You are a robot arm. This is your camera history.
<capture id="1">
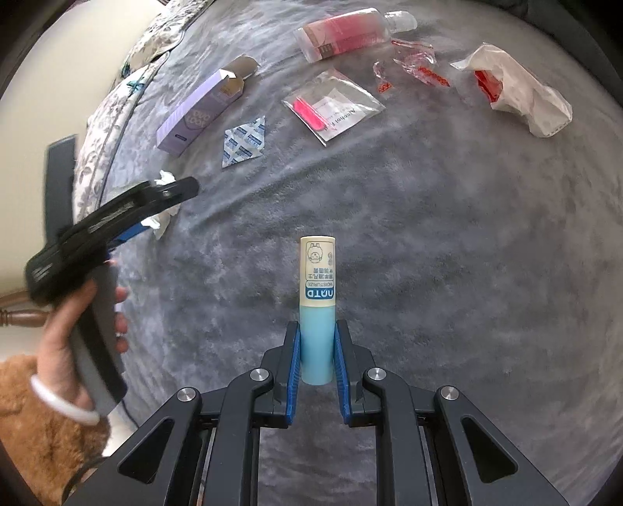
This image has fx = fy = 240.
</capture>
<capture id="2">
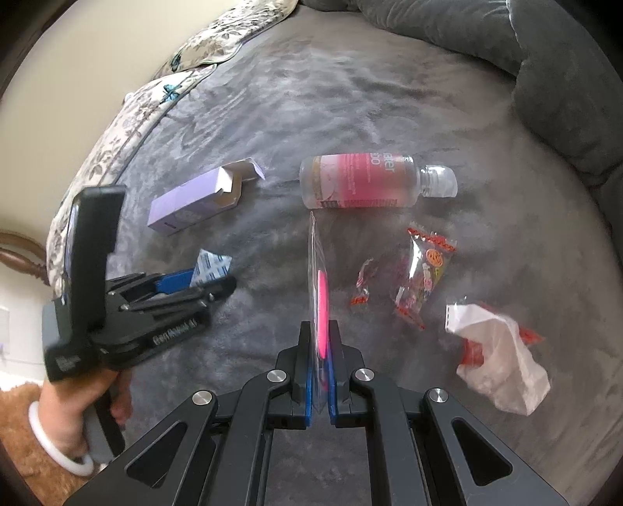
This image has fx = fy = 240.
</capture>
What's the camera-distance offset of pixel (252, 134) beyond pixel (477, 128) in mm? 82 mm
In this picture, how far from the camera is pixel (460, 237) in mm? 161 mm
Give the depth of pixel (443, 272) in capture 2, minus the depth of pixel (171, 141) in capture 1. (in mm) -68 mm
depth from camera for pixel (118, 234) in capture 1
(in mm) 125 mm
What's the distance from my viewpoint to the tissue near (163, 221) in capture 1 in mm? 232 mm
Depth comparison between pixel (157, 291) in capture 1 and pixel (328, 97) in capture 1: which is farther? pixel (157, 291) in capture 1
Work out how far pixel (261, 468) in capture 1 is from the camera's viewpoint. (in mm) 159 mm
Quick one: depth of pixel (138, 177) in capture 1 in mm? 282 mm
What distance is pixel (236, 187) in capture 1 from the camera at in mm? 190 mm
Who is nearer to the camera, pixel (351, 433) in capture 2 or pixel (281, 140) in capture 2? pixel (351, 433) in capture 2
